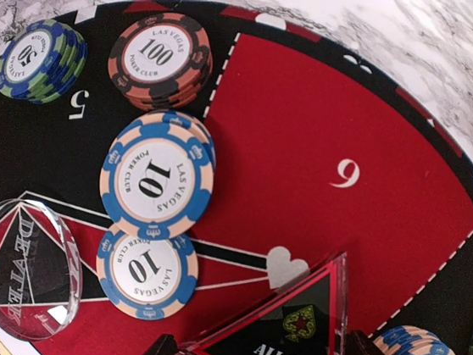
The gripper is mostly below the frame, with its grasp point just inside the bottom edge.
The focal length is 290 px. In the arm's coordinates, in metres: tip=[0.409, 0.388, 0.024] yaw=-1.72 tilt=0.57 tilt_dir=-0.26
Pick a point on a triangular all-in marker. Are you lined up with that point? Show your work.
Triangular all-in marker: at (281, 352)
Spot straight below the gripper: (260, 346)
Offset right in the image: about 0.008 m
Offset up in the image: about -0.003 m
Image right, in the arm's axes = (cos(yaw), sin(yaw)) = (cos(-1.72), sin(-1.72)) = (-0.149, -0.989)
Image up, in the arm's axes = (-sin(yaw), cos(yaw)) = (0.989, -0.149)
Move = offset right * image right + offset up * image up = 0.008 * (-0.149, -0.989) + (-0.003) * (0.989, -0.149) = (-0.004, -0.007) m
Target = tip + move = (0.409, 0.388) + (-0.004, -0.007) = (0.405, 0.381) m
Distance to move = sqrt((-0.004)^2 + (-0.007)^2) = 0.008 m
Lined up (within 0.02 m)? 0.008 < 0.02, so yes
